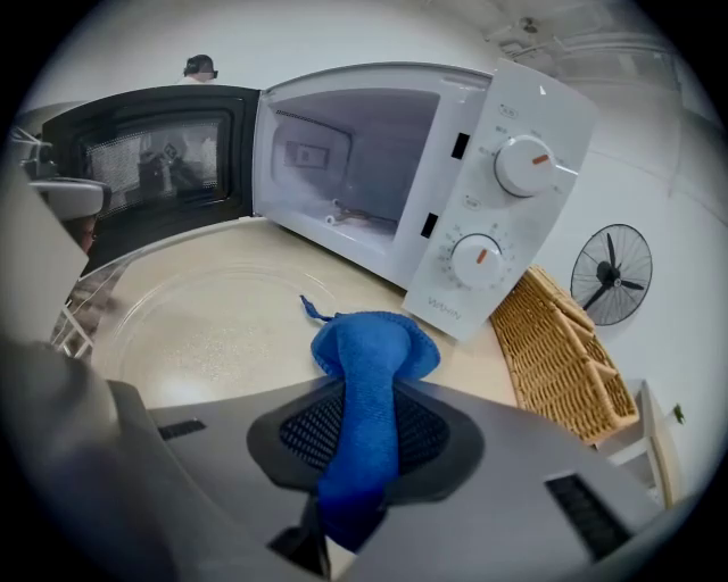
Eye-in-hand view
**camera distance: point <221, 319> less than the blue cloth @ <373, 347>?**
no

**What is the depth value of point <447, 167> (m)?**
0.126 metres

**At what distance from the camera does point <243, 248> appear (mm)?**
227 millimetres

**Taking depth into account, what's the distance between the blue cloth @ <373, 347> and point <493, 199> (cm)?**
13.1 centimetres

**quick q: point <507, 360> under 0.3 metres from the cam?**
yes

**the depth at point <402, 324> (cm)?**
11.5 centimetres

